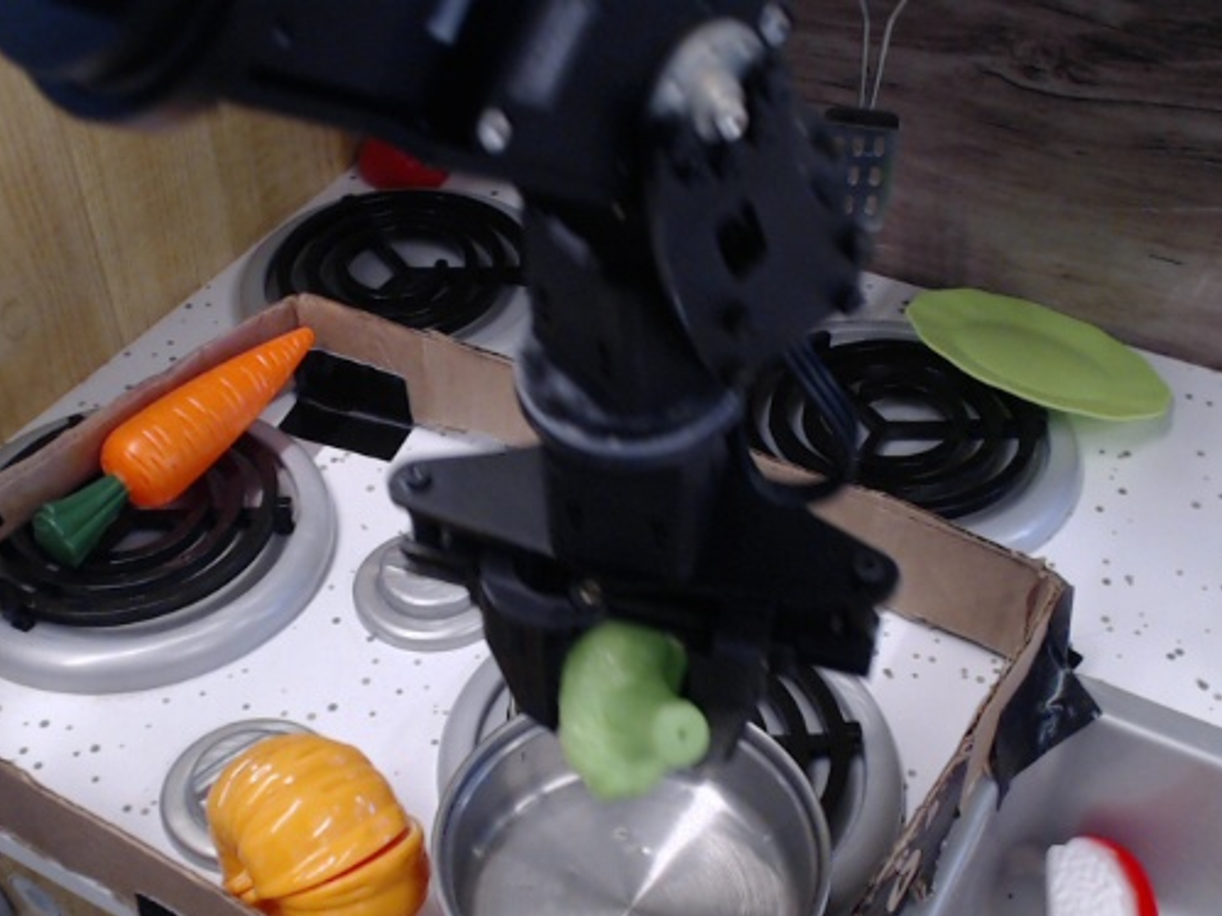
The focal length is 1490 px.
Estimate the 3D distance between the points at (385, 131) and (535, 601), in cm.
14.5
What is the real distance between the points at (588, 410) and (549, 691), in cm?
10.2
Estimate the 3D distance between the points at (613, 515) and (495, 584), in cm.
4.0
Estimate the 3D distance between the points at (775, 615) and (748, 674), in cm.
1.3
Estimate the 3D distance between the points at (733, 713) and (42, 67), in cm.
20.4
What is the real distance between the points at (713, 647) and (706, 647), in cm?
0.1
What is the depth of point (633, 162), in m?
0.196
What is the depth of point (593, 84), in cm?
18.2
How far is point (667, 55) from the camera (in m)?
0.186
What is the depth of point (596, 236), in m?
0.227
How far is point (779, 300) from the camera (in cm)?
23.5
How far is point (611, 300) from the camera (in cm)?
22.7
